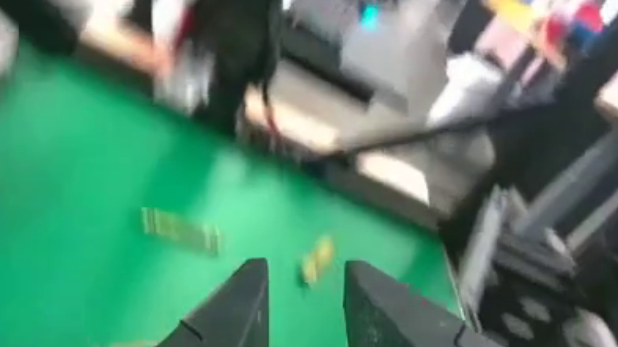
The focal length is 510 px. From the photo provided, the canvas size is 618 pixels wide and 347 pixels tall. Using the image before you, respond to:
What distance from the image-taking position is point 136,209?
0.466 m

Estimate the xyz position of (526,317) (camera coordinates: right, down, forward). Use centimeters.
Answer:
(31.2, 21.0, 75.8)

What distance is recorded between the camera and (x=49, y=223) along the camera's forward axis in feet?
1.321

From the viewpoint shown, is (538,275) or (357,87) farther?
(357,87)

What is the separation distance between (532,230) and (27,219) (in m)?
2.418

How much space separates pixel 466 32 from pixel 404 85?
3201 mm

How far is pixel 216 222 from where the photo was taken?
51.2 centimetres

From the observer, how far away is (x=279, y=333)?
0.437 metres

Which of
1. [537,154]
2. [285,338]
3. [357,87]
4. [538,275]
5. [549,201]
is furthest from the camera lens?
[549,201]

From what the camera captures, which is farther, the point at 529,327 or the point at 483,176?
the point at 529,327

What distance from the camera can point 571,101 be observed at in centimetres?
60.6

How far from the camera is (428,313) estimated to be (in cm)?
8.0

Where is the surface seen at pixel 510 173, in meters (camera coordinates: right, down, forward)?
(0.248, 0.001, 0.658)

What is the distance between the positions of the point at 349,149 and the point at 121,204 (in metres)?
0.309

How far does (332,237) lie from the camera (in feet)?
1.951

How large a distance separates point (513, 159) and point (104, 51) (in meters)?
0.541

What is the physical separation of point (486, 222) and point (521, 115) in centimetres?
13.8

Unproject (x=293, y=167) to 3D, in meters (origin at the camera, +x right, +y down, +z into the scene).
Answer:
(-0.022, -0.008, 0.672)

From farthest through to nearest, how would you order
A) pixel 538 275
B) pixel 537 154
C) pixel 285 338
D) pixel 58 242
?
1. pixel 538 275
2. pixel 537 154
3. pixel 285 338
4. pixel 58 242

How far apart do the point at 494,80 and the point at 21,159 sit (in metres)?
3.246

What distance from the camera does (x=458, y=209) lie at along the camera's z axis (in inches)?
27.39

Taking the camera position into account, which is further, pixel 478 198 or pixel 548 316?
pixel 548 316

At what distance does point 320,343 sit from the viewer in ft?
1.480
